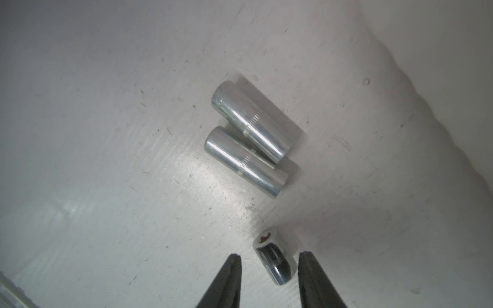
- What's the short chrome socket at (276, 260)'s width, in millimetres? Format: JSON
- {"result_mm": 18}
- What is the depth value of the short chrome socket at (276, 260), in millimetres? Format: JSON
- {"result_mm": 104}
